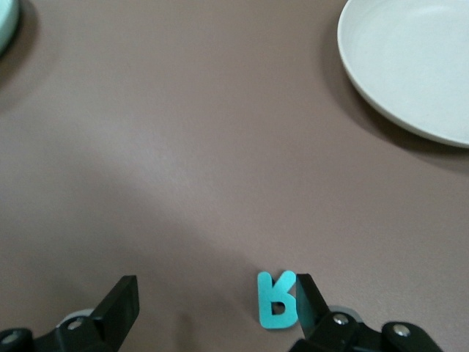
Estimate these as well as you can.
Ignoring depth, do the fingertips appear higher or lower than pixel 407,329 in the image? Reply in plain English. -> In the image, the fingertips appear higher than pixel 407,329.
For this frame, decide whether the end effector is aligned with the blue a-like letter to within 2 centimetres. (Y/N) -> N
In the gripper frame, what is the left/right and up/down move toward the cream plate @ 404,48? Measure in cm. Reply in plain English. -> To face the cream plate @ 404,48 head-on, the hand should translate 16.6 centimetres to the right and 16.6 centimetres up.
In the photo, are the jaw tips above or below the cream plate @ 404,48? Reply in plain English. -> The jaw tips appear below the cream plate @ 404,48 in the photo.
